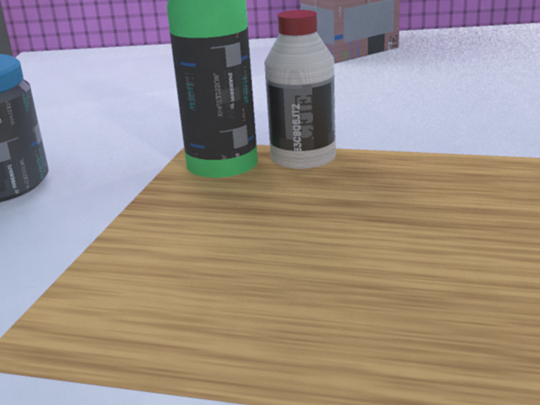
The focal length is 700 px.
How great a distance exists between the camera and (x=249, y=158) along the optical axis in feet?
1.83

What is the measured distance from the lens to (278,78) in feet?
1.75

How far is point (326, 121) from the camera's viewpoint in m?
0.55

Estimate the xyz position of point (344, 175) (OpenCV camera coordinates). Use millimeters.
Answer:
(58, -21, 542)

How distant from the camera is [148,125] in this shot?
670 millimetres

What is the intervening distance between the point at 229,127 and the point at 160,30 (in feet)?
1.51

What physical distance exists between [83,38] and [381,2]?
40.0cm

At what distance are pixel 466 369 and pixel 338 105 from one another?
39.8 centimetres

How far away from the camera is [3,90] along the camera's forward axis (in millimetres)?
511

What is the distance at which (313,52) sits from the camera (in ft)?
1.73

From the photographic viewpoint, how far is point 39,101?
75.7cm

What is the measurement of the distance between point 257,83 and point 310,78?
0.25m

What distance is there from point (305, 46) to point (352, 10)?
12.37 inches

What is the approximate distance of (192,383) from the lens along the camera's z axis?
34.0 cm

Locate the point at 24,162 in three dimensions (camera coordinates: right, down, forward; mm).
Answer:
(-184, -30, 534)

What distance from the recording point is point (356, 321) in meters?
0.38

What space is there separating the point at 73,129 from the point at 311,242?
12.54 inches

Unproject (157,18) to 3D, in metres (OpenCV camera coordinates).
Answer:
(-0.150, -0.245, 0.940)
